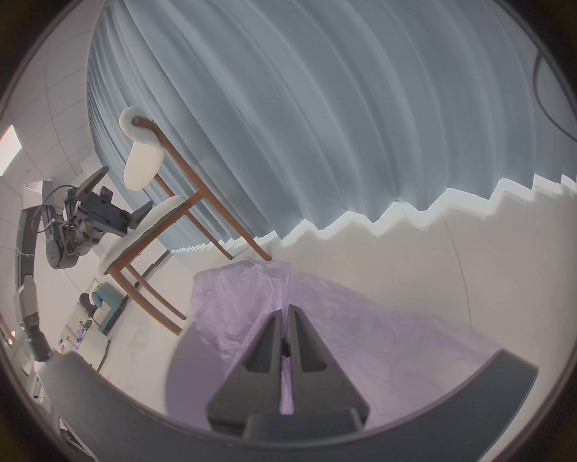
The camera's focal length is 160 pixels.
Input: What's the distance from my viewpoint to point x=356, y=237?
Output: approx. 46.8 centimetres
Input: What's the distance from my viewpoint to point x=325, y=117?
Output: approx. 35.5 centimetres
Input: What's the distance from my viewpoint to point x=249, y=209?
Output: approx. 73.9 centimetres
Input: What's the distance from my viewpoint to point x=401, y=282?
Output: approx. 28.1 centimetres
Input: What's the distance from my viewpoint to point x=385, y=233?
Output: approx. 40.9 centimetres
Input: What's the distance from my viewpoint to point x=239, y=117?
Output: approx. 43.9 centimetres
Input: Point x=385, y=233 is how far from point x=343, y=108?
Output: approx. 35.1 centimetres
Input: How far back from the lens is point x=343, y=108?
Output: approx. 29.7 centimetres
